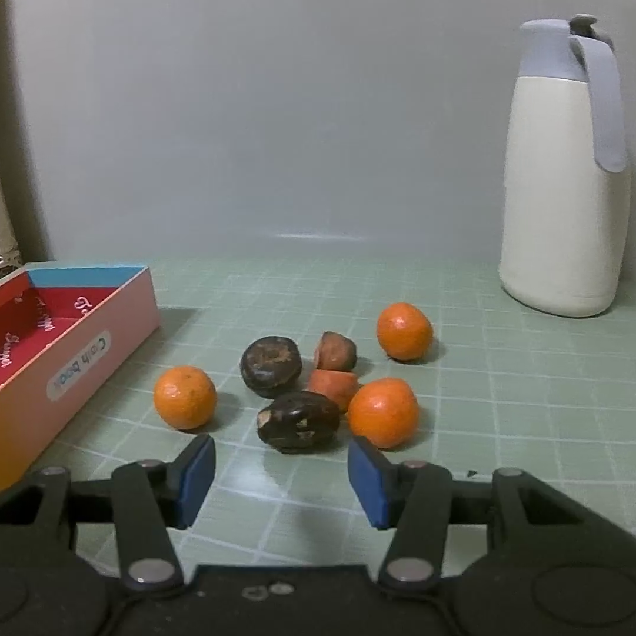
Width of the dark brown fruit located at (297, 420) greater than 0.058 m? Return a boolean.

False

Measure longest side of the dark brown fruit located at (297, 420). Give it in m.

Somewhere around 0.044 m.

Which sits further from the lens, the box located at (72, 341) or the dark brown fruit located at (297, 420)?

That's the box.

